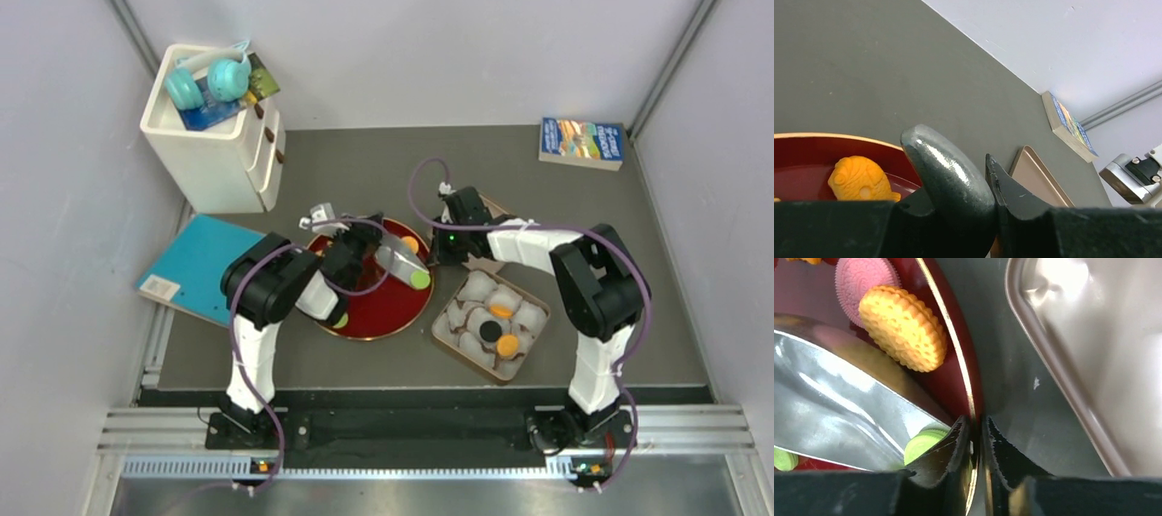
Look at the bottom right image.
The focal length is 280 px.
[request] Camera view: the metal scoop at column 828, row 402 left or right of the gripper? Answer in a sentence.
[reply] The lateral correction needed for the metal scoop at column 828, row 402 is to the left.
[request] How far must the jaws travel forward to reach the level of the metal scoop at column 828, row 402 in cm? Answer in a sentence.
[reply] Only counting the approach direction, the metal scoop at column 828, row 402 is forward of the fingertip plane by 1.7 centimeters.
